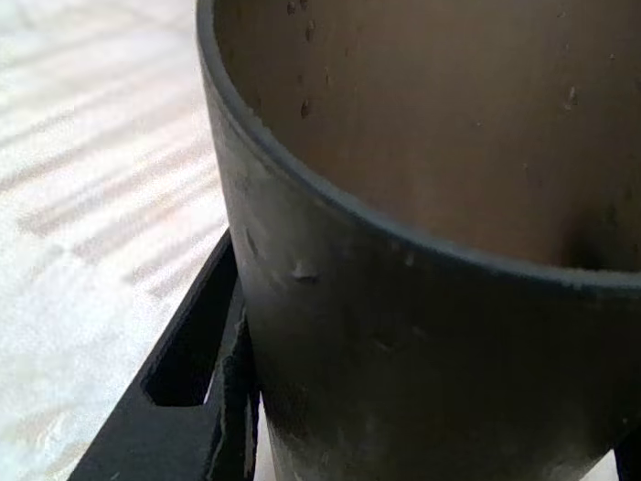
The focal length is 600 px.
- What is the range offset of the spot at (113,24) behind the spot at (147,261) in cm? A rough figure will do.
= 12
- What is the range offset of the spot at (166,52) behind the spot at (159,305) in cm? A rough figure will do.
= 12
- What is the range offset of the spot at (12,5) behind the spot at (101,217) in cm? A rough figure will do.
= 11
